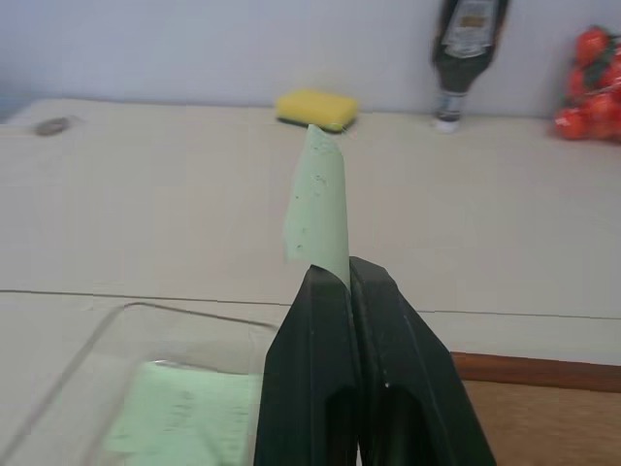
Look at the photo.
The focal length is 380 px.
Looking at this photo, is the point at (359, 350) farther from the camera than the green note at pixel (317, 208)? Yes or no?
no
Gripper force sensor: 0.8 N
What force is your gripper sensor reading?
0.8 N
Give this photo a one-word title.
Pinched
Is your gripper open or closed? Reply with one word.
Closed
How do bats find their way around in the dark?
Many bats use echolocation, making high-pitched calls and listening for the echoes.
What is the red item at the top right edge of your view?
A bunch of tomatoes, it seems
